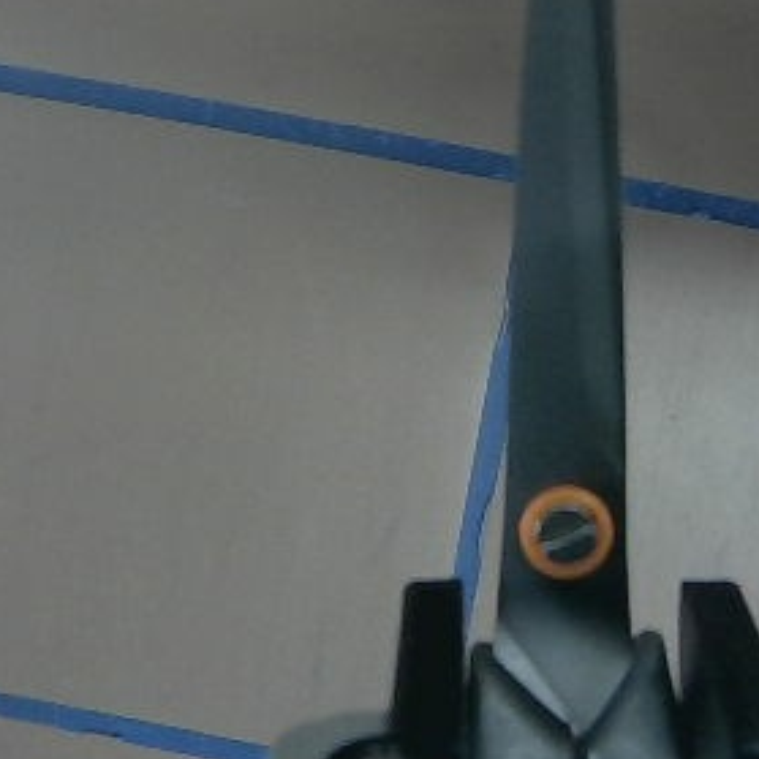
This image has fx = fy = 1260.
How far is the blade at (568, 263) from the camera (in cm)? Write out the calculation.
Physical size ≈ 1.3 cm
Opposite edges: (512, 263), (618, 263)
Apparent size = 618 - 512 = 106 px
Depth = focal length * physical size / apparent size = 1260 * 1.3 / 106 = 15.5 cm
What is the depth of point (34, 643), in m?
0.49
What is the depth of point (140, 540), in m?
0.48
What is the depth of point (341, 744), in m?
0.12
